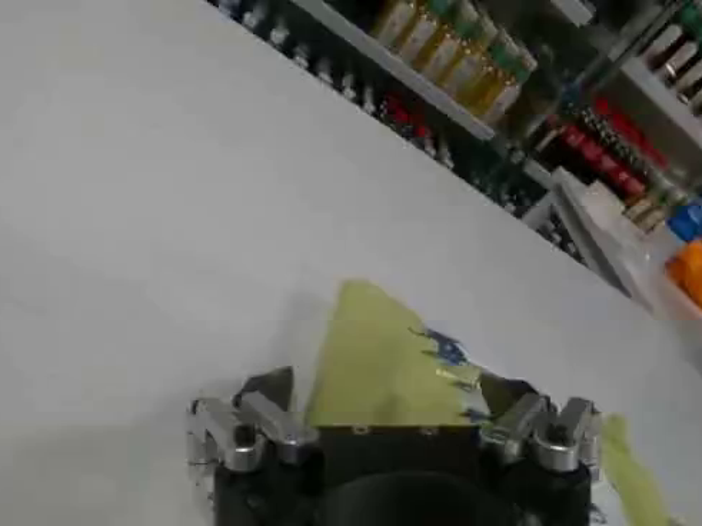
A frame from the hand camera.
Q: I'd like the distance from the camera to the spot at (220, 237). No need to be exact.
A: 25 cm from the camera.
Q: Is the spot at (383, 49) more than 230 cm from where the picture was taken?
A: No
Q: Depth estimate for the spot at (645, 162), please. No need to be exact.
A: About 142 cm.
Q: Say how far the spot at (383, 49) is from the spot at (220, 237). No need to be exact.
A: roughly 102 cm
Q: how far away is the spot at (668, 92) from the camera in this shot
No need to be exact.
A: It's roughly 126 cm from the lens.
